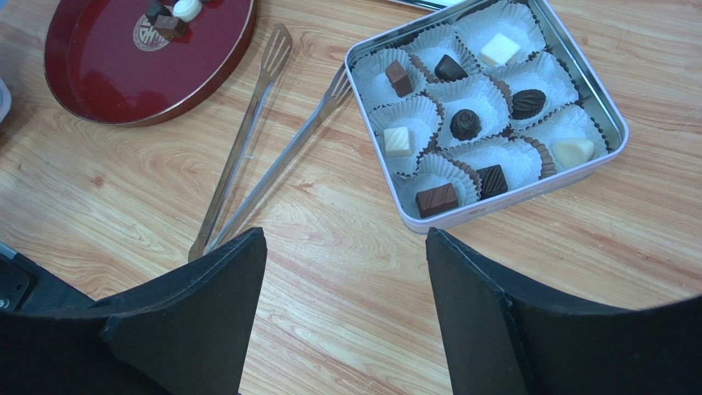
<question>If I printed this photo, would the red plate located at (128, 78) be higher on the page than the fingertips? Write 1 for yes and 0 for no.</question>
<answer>1</answer>
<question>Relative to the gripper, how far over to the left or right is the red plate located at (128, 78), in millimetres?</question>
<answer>284 left</answer>
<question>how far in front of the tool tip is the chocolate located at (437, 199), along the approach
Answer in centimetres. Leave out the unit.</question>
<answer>11.5</answer>
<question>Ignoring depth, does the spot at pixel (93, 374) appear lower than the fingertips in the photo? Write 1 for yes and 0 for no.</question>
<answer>1</answer>
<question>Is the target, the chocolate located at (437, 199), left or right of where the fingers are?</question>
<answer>right</answer>
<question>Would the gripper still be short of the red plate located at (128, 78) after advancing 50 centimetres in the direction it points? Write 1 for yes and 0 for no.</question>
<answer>0</answer>
